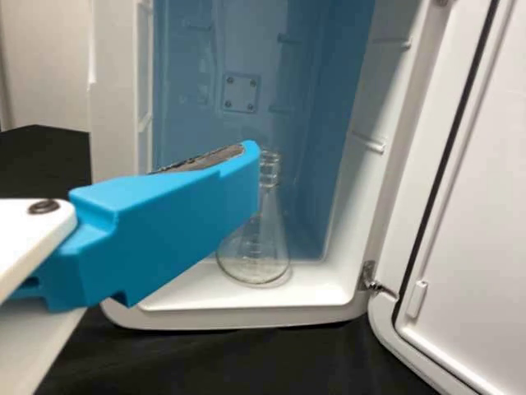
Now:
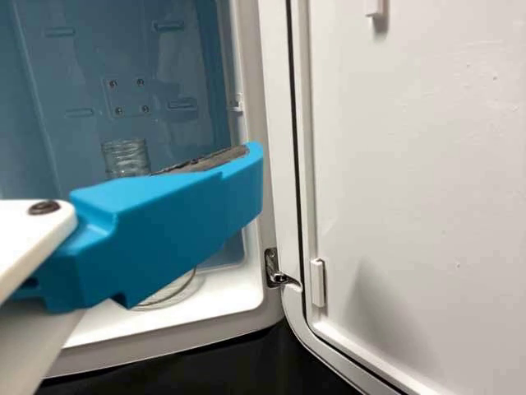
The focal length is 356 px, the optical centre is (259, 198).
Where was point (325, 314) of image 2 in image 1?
[413, 323]
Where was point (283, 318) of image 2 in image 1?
[363, 314]
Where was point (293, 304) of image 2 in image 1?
[381, 308]
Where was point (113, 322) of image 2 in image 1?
[228, 293]
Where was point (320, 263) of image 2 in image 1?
[424, 285]
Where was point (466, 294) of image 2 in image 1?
out of view
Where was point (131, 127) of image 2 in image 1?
[234, 120]
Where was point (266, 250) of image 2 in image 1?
[366, 262]
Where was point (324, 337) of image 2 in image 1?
[410, 340]
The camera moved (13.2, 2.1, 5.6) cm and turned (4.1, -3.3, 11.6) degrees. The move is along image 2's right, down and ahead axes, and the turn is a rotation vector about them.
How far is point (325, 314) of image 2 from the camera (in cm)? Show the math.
Same point in image 1: (413, 323)
Lens distortion: small
Without the rotation = (413, 323) rotated by (-4.1, 3.3, -11.6) degrees = (468, 318)
Shift in x = 468 - 325 = 143 px
Pixels from centre = 468 - 259 = 209 px
Depth = (focal length · move right - pixels from centre · move ahead) / shift = (356 · 13.2 - 209 · 5.6) / 143 = (4699.2 - 1170.4) / 143 = 3528.8 / 143 = 24.7 cm
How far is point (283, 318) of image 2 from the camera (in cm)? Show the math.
Same point in image 1: (363, 314)
Lens distortion: small
Without the rotation = (363, 314) rotated by (-4.1, 3.3, -11.6) degrees = (413, 319)
Shift in x = 413 - 283 = 130 px
Pixels from centre = 413 - 259 = 154 px
Depth = (focal length · move right - pixels from centre · move ahead) / shift = (356 · 13.2 - 154 · 5.6) / 130 = (4699.2 - 862.4) / 130 = 3836.8 / 130 = 29.5 cm
